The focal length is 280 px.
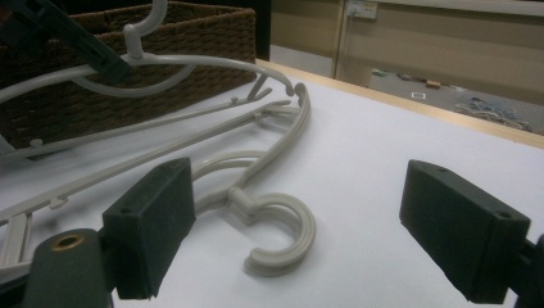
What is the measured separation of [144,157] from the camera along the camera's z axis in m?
0.289

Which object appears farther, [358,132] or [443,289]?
[358,132]

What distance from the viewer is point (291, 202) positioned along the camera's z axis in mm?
241

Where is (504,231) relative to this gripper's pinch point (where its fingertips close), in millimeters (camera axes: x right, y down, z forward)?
(47, 10, -46)

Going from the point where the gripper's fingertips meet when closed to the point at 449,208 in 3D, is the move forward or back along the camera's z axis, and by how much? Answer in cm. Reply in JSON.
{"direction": "back", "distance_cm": 3.2}

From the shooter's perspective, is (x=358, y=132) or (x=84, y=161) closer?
(x=84, y=161)

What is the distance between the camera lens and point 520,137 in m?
0.410

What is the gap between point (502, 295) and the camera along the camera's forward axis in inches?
2.83

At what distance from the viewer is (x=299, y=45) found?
5.929 feet

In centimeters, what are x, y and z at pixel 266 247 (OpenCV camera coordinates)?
(-0.4, 7.5, 22.7)

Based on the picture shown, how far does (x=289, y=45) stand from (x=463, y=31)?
0.970m

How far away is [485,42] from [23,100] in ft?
5.508

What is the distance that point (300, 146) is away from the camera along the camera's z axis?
13.71 inches

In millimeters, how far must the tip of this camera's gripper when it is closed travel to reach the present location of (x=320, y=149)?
237

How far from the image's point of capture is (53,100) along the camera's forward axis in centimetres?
31.3

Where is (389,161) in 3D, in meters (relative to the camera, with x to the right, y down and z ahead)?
(0.138, 0.007, 0.324)

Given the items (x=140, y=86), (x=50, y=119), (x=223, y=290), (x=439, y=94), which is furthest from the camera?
(x=439, y=94)

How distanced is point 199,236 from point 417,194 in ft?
0.618

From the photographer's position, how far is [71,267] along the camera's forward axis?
0.178 ft

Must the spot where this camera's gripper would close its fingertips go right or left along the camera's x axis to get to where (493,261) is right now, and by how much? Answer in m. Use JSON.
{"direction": "right", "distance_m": 0.046}

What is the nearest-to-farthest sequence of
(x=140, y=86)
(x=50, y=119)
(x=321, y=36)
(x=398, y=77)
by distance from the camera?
(x=50, y=119) → (x=140, y=86) → (x=321, y=36) → (x=398, y=77)

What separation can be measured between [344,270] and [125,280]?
17.7cm

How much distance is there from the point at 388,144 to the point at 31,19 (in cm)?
36.9

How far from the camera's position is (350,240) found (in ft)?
0.765

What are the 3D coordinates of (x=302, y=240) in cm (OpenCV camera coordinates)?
(2.4, 6.7, 21.8)

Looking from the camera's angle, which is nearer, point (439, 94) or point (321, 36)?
point (321, 36)
